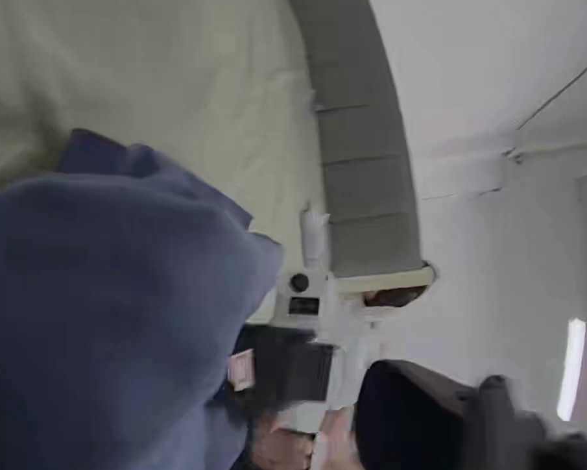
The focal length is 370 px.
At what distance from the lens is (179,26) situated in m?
0.239

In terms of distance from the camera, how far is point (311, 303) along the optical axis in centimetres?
25.4

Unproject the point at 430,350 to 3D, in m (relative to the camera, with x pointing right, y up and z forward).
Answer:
(1.532, -1.236, 3.816)

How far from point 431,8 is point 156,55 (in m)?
1.951

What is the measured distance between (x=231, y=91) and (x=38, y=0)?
27.1 centimetres

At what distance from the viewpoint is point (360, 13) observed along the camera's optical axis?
3.501 ft

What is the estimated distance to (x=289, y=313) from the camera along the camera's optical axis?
254 millimetres

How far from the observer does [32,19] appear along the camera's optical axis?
0.320 ft

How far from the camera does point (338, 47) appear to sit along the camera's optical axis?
1.065m

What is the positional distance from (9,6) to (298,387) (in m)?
0.231

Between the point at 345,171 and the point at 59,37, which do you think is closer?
the point at 59,37

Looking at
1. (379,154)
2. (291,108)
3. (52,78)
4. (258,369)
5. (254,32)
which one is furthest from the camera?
(379,154)

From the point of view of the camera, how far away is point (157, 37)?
20.3 cm

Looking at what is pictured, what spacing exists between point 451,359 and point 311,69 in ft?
12.141

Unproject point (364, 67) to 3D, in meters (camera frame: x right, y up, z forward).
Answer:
(0.244, 0.496, 1.058)

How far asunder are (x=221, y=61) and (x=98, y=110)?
0.744ft

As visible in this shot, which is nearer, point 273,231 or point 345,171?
point 273,231

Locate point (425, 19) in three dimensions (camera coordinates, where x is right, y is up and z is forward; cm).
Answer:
(78.6, 108.8, 172.2)

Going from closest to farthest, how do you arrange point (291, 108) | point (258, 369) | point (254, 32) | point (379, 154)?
point (258, 369) → point (254, 32) → point (291, 108) → point (379, 154)

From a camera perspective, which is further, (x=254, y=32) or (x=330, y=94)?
(x=330, y=94)

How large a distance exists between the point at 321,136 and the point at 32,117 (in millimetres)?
1000

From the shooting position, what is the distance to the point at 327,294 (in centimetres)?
26.0

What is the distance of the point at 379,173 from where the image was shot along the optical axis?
3.467ft
